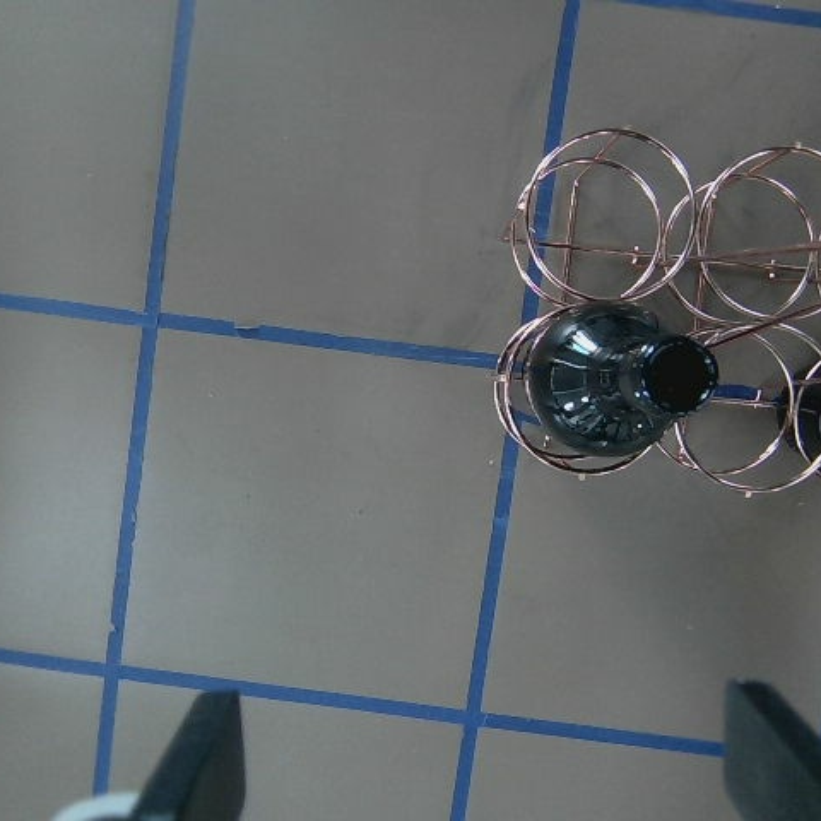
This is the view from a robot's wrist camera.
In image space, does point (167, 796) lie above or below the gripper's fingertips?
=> below
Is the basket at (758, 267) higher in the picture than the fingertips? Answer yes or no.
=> yes
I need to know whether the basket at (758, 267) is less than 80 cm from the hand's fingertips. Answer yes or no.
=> yes
